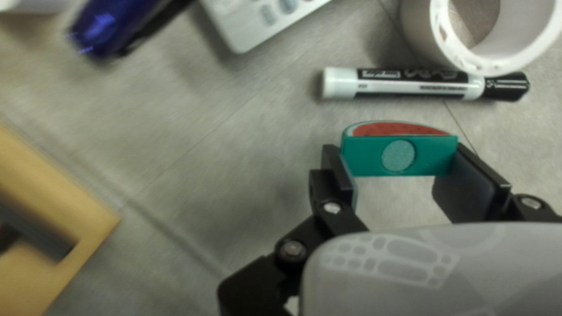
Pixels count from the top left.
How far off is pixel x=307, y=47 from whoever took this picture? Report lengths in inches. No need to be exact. 7 inches
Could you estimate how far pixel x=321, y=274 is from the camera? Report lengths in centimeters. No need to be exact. 7 centimeters
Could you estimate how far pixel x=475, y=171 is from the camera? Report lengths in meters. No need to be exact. 0.12 meters
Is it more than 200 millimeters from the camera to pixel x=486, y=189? no
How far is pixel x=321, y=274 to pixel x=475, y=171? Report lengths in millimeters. 88 millimeters
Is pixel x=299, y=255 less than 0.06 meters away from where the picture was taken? no
